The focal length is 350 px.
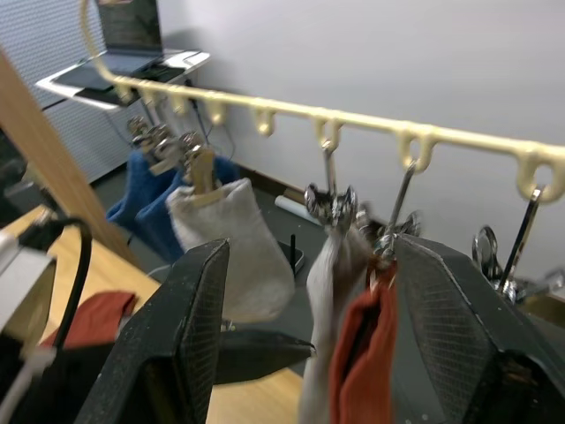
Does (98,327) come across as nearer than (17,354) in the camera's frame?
No

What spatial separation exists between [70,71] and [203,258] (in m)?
1.351

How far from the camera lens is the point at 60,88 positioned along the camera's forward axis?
102.8 centimetres

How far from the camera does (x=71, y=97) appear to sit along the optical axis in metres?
0.986

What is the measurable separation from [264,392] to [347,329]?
18.2 centimetres

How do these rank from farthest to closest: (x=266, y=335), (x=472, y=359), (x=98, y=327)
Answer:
(x=98, y=327), (x=266, y=335), (x=472, y=359)

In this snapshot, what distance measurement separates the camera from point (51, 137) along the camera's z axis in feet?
1.471

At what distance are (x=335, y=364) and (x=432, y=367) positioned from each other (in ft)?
0.318

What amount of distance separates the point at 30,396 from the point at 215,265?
0.086 m

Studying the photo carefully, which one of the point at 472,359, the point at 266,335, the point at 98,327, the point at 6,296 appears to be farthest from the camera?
the point at 98,327

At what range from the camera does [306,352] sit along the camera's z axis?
0.542ft

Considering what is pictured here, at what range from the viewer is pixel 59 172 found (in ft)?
1.559

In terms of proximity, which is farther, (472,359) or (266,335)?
(266,335)

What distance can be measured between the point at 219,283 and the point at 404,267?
0.052m

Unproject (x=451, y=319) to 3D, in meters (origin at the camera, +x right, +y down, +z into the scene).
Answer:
(0.035, 0.023, 0.071)

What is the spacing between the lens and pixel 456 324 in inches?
2.73

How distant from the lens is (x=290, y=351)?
15.6 centimetres

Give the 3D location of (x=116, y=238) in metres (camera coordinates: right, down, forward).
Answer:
(-0.279, 0.049, 0.575)

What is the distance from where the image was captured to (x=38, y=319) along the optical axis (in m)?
0.116

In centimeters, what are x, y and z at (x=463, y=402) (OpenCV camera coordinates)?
(3.6, 3.8, 6.8)

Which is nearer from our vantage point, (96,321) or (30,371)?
(30,371)

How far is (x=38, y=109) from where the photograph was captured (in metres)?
0.426
